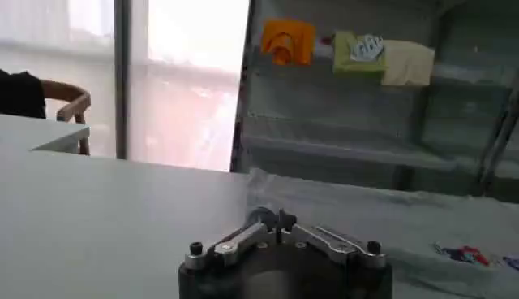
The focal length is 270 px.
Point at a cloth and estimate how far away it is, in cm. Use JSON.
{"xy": [289, 34], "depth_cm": 90.1}
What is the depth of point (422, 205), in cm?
47.5
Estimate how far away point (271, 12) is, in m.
1.266
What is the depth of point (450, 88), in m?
1.193
